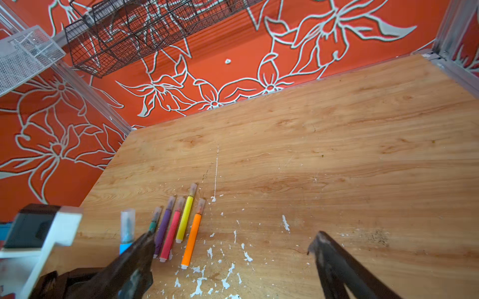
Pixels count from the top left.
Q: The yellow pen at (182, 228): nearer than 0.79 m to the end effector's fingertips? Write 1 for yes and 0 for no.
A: 1
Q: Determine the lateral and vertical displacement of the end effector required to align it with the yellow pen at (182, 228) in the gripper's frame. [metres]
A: 0.115 m left / 0.245 m down.
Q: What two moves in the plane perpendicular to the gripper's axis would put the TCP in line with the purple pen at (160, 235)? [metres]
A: 0.170 m left / 0.268 m down.
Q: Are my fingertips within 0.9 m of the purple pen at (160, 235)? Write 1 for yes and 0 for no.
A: 1
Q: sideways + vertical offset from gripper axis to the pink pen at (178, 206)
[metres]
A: 0.136 m left / 0.234 m down.
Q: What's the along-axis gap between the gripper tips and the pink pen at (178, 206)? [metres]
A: Roughly 0.254 m.
